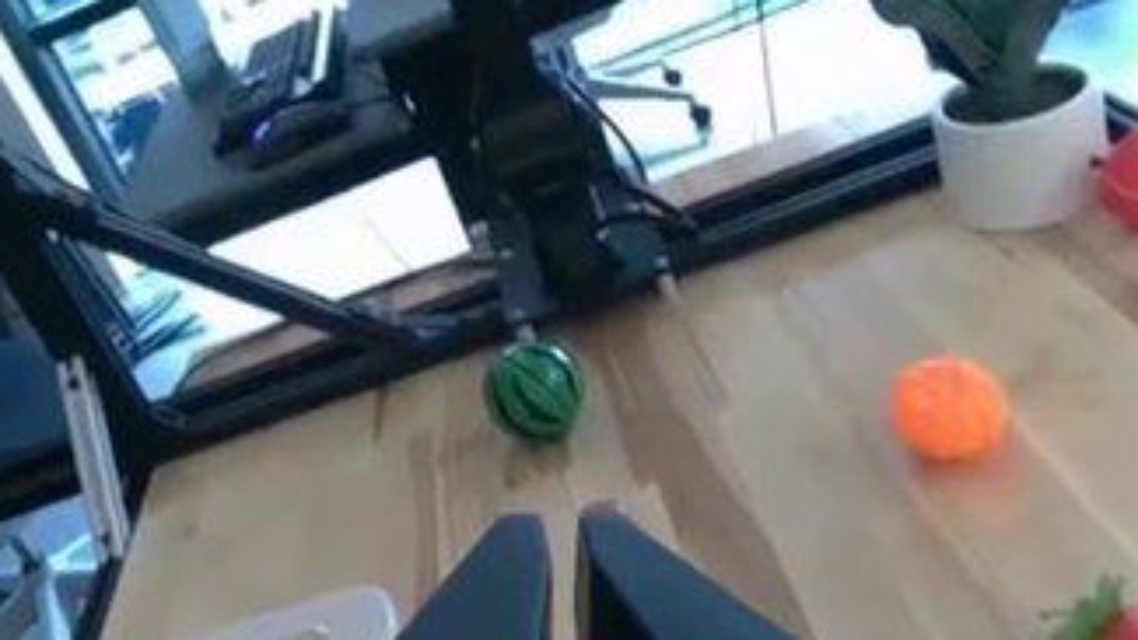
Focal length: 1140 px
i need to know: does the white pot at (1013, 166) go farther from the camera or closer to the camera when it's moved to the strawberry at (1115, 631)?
Closer
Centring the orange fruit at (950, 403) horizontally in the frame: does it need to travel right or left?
Left
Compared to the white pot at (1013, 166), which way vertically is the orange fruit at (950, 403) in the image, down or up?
Down
